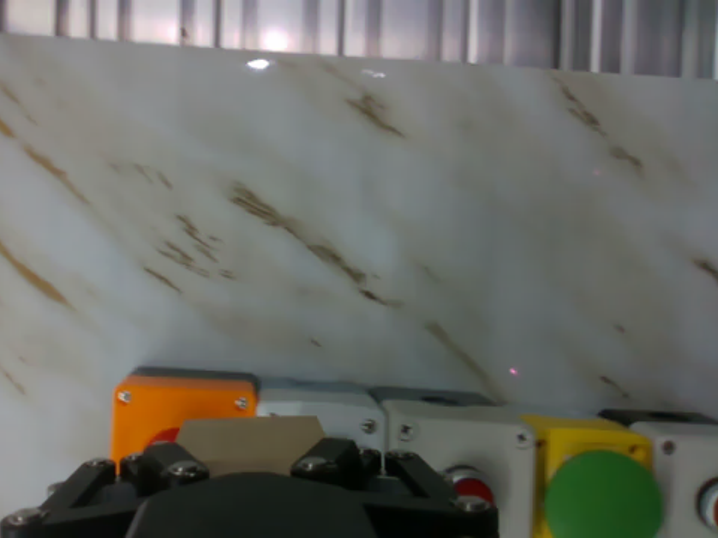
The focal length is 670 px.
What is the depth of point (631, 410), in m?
0.433
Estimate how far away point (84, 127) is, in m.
0.431
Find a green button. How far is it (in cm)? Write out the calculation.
Location: (605, 501)
Endpoints: (546, 494), (658, 494)
Apparent size = 658 - 546 = 112 px
Physical size: about 5.8 cm
Distance from the camera = focal length * physical size / apparent size = 670 * 5.8 / 112 = 34.7 cm
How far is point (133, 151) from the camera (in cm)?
43.1
